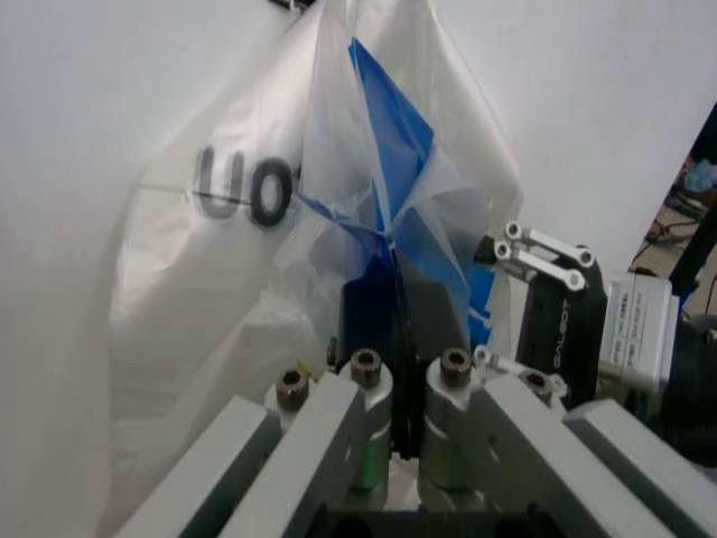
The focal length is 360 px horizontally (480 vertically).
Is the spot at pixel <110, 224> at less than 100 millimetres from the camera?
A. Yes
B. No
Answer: B. No
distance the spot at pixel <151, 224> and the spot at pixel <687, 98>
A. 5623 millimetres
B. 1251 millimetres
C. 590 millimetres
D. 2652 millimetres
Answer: C. 590 millimetres
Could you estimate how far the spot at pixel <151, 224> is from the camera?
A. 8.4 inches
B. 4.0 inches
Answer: A. 8.4 inches
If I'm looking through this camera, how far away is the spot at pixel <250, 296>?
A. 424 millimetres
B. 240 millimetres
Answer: B. 240 millimetres
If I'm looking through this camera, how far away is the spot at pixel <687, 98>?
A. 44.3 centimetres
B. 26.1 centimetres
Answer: A. 44.3 centimetres
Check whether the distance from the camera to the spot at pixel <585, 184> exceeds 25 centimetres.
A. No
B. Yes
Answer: B. Yes
